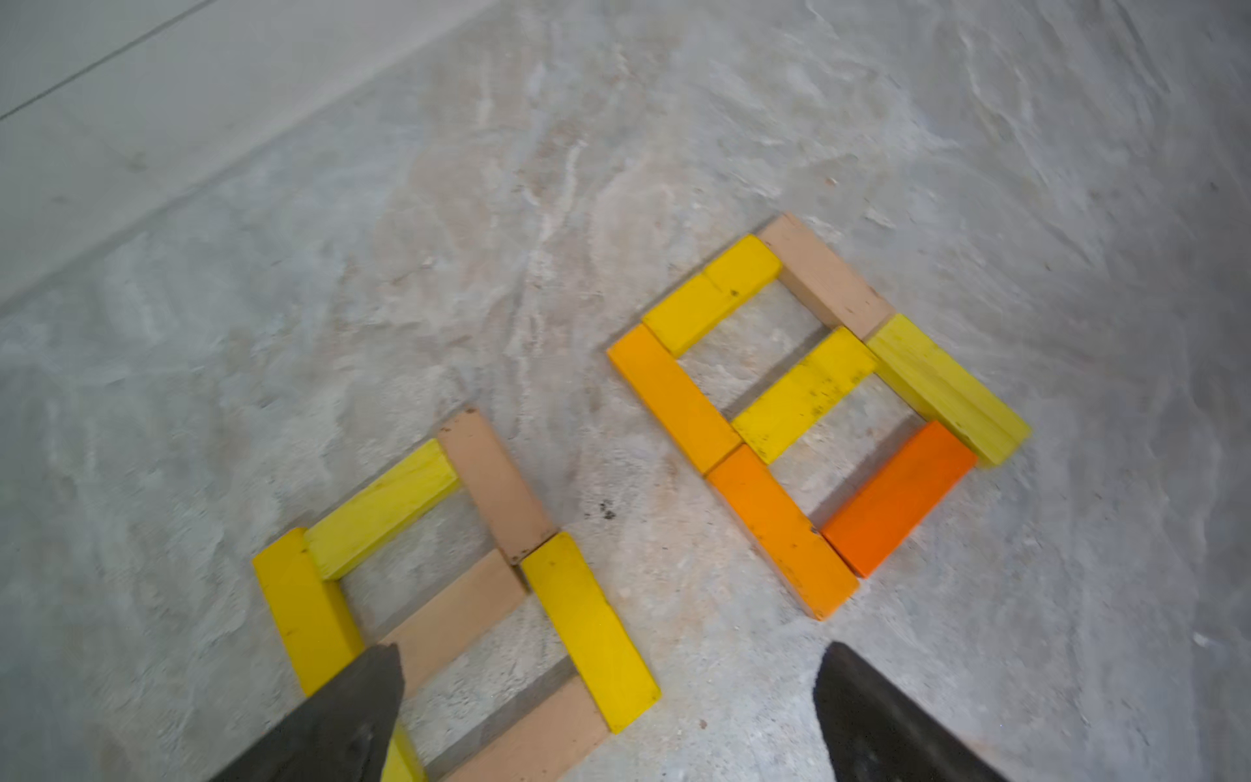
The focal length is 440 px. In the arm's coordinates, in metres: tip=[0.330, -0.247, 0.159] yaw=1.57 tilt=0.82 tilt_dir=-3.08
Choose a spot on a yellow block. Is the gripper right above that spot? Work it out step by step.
Yellow block: at (623, 688)
Spot straight below the gripper: (626, 608)
Gap right in the image ~ -0.002 m
Gap up in the image ~ -0.033 m
Image right, in the arm's axes = (cos(yaw), sin(yaw)) = (cos(1.57), sin(1.57)) = (0.001, 1.000)
Image up, in the arm's axes = (-sin(yaw), cos(yaw)) = (-1.000, 0.001)
Move = gap right * image right + gap up * image up = -0.002 * (0.001, 1.000) + (-0.033) * (-1.000, 0.001) = (0.033, -0.002) m
Target = tip + move = (0.330, -0.247) + (0.033, -0.002) = (0.363, -0.249) m
Distance to move = sqrt(0.033**2 + (-0.002)**2) = 0.033 m
Lined up (within 0.02 m)? 0.033 >= 0.02, so no
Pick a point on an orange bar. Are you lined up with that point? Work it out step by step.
Orange bar: at (684, 411)
Spot straight below the gripper: (626, 608)
Gap right in the image ~ 0.036 m
Gap up in the image ~ 0.098 m
Image right, in the arm's axes = (cos(yaw), sin(yaw)) = (cos(1.57), sin(1.57)) = (0.001, 1.000)
Image up, in the arm's axes = (-sin(yaw), cos(yaw)) = (-1.000, 0.001)
Move = gap right * image right + gap up * image up = 0.036 * (0.001, 1.000) + 0.098 * (-1.000, 0.001) = (-0.098, 0.036) m
Target = tip + move = (0.330, -0.247) + (-0.098, 0.036) = (0.232, -0.211) m
Distance to move = sqrt((-0.098)**2 + 0.036**2) = 0.104 m
Lined up (within 0.02 m)? 0.104 >= 0.02, so no
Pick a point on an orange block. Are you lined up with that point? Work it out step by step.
Orange block: at (870, 525)
Spot straight below the gripper: (626, 608)
Gap right in the image ~ 0.127 m
Gap up in the image ~ 0.037 m
Image right, in the arm's axes = (cos(yaw), sin(yaw)) = (cos(1.57), sin(1.57)) = (0.001, 1.000)
Image up, in the arm's axes = (-sin(yaw), cos(yaw)) = (-1.000, 0.001)
Move = gap right * image right + gap up * image up = 0.127 * (0.001, 1.000) + 0.037 * (-1.000, 0.001) = (-0.037, 0.127) m
Target = tip + move = (0.330, -0.247) + (-0.037, 0.127) = (0.293, -0.120) m
Distance to move = sqrt((-0.037)**2 + 0.127**2) = 0.132 m
Lined up (within 0.02 m)? 0.132 >= 0.02, so no
